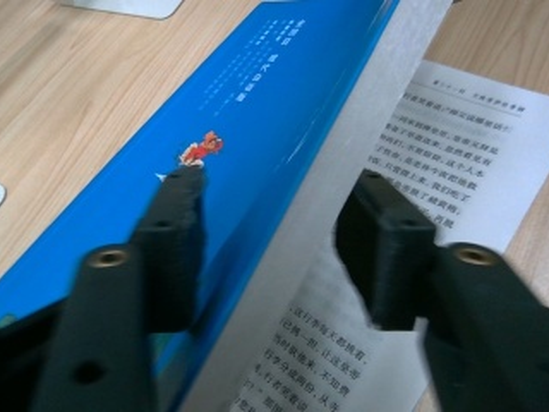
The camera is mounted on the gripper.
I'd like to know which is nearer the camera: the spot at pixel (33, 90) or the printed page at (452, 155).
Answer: the printed page at (452, 155)
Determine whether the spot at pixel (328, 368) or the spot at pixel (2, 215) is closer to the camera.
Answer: the spot at pixel (328, 368)
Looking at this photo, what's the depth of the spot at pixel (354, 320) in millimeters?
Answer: 158 millimetres
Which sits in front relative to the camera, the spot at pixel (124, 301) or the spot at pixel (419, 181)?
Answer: the spot at pixel (124, 301)
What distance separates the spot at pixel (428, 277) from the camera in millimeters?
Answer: 79 millimetres
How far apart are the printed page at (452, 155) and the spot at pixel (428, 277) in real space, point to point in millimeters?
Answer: 125 millimetres
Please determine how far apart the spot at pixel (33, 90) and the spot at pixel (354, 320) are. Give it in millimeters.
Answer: 283 millimetres
